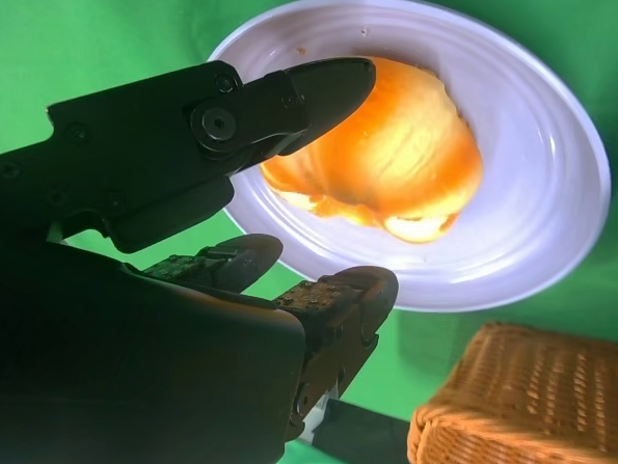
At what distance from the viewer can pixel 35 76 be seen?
27.1 cm

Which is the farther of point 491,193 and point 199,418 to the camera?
point 491,193

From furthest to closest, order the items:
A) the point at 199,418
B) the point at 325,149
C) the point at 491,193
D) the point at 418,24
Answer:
the point at 491,193, the point at 325,149, the point at 418,24, the point at 199,418

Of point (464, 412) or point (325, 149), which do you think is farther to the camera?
point (464, 412)

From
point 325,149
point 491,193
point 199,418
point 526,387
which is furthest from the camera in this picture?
point 526,387

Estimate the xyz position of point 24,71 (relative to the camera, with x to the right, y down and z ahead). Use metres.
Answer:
(-0.193, -0.109, 0.271)

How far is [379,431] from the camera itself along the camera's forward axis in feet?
2.723

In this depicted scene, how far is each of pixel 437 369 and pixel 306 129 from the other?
13.72 inches

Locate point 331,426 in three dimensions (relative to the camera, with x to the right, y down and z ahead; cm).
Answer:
(4.8, 41.0, 85.2)

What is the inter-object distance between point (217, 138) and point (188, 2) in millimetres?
145

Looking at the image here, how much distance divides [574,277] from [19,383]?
10.05 inches

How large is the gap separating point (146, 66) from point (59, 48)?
6.4 cm

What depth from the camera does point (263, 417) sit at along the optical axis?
0.072 m

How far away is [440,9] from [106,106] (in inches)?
4.44

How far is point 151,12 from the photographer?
198mm

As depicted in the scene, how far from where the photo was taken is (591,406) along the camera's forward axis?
216 mm

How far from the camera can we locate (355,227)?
248mm

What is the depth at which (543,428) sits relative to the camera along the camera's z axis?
0.203 metres

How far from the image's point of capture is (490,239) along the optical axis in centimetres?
21.7

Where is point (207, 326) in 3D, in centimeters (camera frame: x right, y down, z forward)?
(-1.6, 1.5, 6.5)

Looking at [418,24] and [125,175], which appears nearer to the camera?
[125,175]

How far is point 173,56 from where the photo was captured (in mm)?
214
